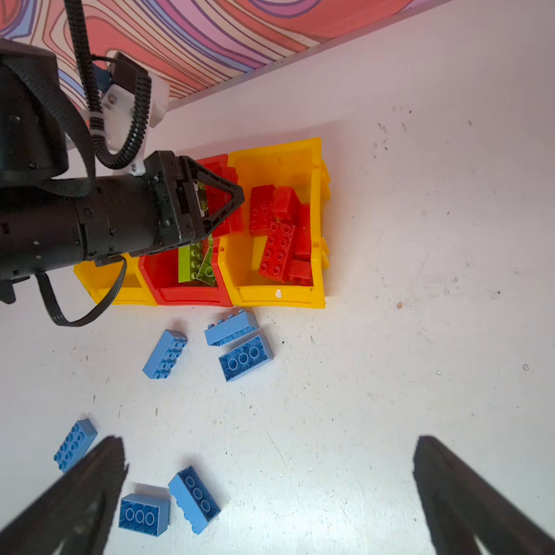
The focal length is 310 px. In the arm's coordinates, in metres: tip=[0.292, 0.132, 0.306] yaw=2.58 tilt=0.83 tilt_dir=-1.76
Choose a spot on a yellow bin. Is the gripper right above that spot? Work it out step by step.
Yellow bin: pixel (290, 164)
Spot straight below the gripper: (358, 394)
Gap right in the image: about -0.055 m
Gap up in the image: about 0.262 m
Image right, in the arm's axes = (cos(yaw), sin(yaw)) = (cos(2.58), sin(2.58)) = (-0.846, 0.533)
Image up, in the arm's axes = (-sin(yaw), cos(yaw)) = (-0.533, -0.846)
Move = gap right * image right + gap up * image up = -0.055 * (-0.846, 0.533) + 0.262 * (-0.533, -0.846) = (-0.093, -0.251) m
Target = tip + move = (0.292, 0.132) + (-0.093, -0.251) = (0.199, -0.119) m
Length of the move = sqrt((-0.093)^2 + (-0.251)^2) = 0.268 m
Lined up (within 0.02 m)? 0.268 >= 0.02, so no
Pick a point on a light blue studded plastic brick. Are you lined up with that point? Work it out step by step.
Light blue studded plastic brick: pixel (241, 324)
Spot straight below the gripper: (358, 394)
Gap right in the image: about -0.134 m
Gap up in the image: about 0.079 m
Image right, in the arm's axes = (cos(yaw), sin(yaw)) = (cos(2.58), sin(2.58)) = (-0.846, 0.533)
Image up, in the arm's axes = (-sin(yaw), cos(yaw)) = (-0.533, -0.846)
Move = gap right * image right + gap up * image up = -0.134 * (-0.846, 0.533) + 0.079 * (-0.533, -0.846) = (0.071, -0.138) m
Target = tip + move = (0.292, 0.132) + (0.071, -0.138) = (0.363, -0.006) m
Length of the move = sqrt(0.071^2 + (-0.138)^2) = 0.155 m
Lined up (within 0.02 m)? 0.155 >= 0.02, so no
